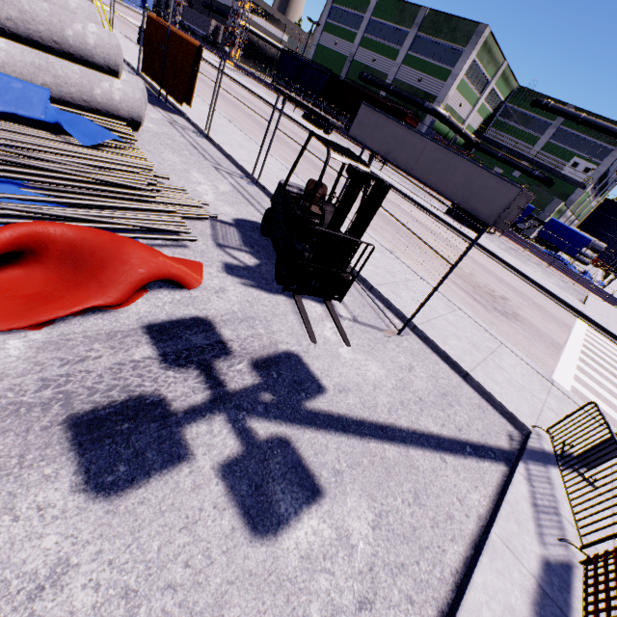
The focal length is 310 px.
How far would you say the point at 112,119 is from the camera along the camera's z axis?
24.5 feet

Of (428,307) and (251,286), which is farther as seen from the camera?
(428,307)

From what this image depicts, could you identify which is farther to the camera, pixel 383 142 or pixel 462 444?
pixel 383 142

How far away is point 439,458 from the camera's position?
3877 mm

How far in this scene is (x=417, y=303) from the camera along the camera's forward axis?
23.1ft

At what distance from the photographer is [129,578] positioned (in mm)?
1952

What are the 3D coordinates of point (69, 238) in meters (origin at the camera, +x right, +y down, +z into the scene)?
(-2.60, -0.76, 3.36)

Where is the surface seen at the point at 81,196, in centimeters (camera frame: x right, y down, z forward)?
(-335, -166, 455)

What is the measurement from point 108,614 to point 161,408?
4.51ft

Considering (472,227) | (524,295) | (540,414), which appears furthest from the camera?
(472,227)

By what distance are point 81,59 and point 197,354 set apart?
7.92m

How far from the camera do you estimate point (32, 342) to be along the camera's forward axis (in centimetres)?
281

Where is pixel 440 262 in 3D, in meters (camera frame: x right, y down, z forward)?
(5.00, -1.74, 11.73)

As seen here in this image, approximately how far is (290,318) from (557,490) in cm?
434

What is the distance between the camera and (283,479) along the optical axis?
2.84 meters

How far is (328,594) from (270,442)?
122cm

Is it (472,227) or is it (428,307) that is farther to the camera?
(472,227)

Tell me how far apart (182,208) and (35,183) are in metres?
2.02

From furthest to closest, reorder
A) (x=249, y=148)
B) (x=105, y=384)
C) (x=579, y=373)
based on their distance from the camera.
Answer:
(x=249, y=148) → (x=579, y=373) → (x=105, y=384)

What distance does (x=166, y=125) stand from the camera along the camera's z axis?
31.4 feet

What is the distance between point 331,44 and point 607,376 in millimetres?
54385

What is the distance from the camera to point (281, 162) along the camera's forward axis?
11797 mm

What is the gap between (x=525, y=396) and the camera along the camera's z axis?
583 centimetres
